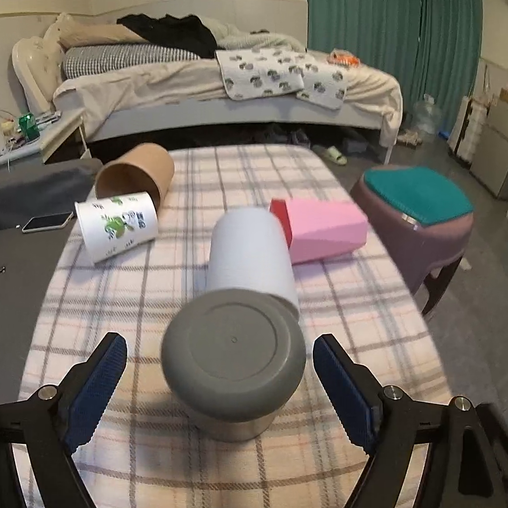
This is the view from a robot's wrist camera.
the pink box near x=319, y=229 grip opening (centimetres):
5.7
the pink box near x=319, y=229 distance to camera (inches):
9.4
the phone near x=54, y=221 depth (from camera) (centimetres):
67.3
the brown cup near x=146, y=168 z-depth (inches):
11.2
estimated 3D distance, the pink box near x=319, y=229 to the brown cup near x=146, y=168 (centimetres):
19.3
